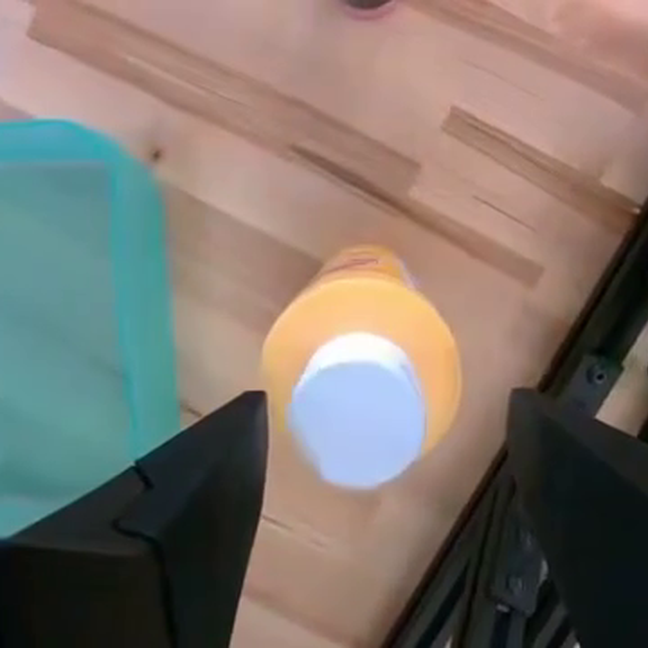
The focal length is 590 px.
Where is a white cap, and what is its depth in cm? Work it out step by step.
Position in the image: (355, 405)
Edges: (299, 440), (416, 381)
Span in pixels = √((416 - 299)² + (440 - 381)²) = 131 px
Real span ≈ 2.6 cm
Depth = focal length · real span / span in pixels = 590 · 2.6 / 131 = 11.7 cm
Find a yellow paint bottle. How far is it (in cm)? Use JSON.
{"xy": [359, 351], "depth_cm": 11.7}
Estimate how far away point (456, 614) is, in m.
0.29
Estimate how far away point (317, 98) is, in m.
0.26
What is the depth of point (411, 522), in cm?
29.5
